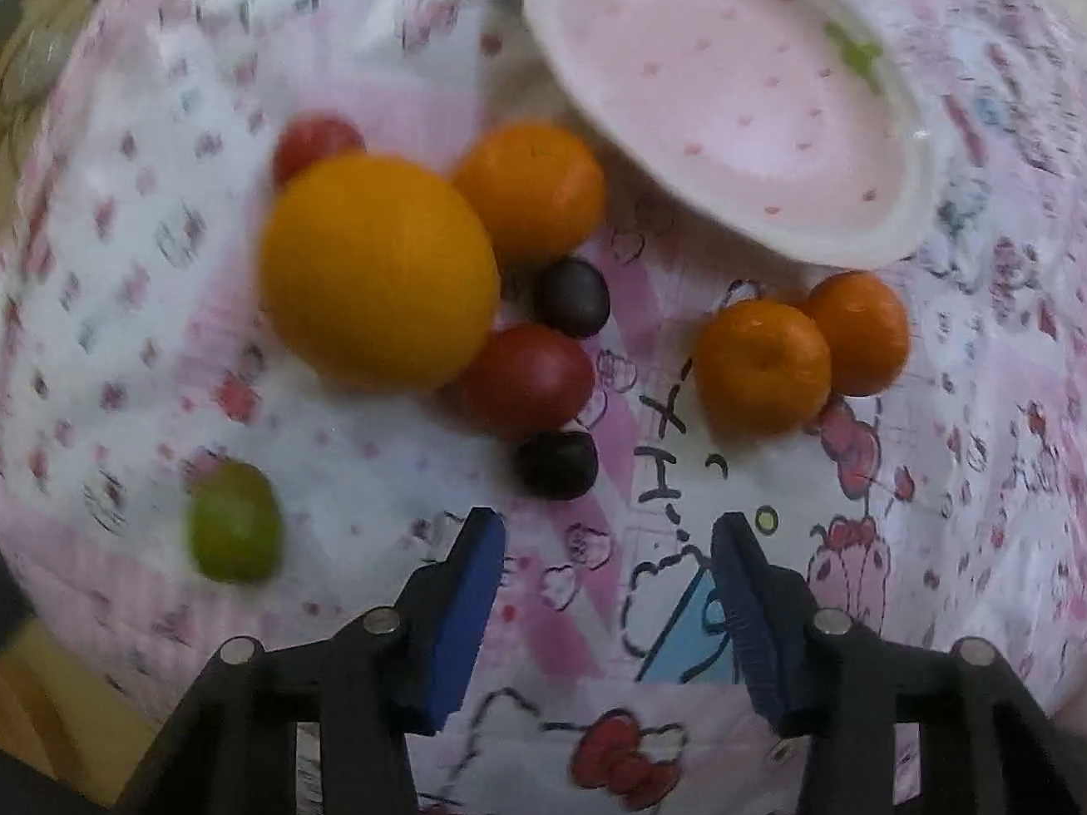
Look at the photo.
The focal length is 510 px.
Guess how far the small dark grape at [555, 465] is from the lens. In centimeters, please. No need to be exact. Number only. 14
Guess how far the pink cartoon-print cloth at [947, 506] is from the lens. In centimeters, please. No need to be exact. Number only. 18
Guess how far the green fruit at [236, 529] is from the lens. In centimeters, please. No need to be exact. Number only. 10
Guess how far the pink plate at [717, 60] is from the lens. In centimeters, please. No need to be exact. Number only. 19
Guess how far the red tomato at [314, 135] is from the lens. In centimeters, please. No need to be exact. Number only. 11
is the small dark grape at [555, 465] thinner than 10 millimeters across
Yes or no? No.
